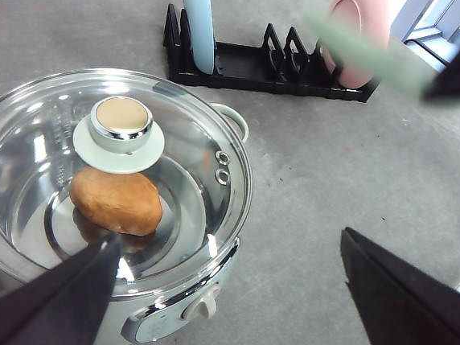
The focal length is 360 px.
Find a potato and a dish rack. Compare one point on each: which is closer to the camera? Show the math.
Potato: at (121, 203), depth ~ 34.2 cm
Dish rack: at (269, 67), depth ~ 70.7 cm
Compare the depths: 34.2 < 70.7
Closer: potato
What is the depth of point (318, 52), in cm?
75.1
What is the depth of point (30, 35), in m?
0.608
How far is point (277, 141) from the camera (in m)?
0.606
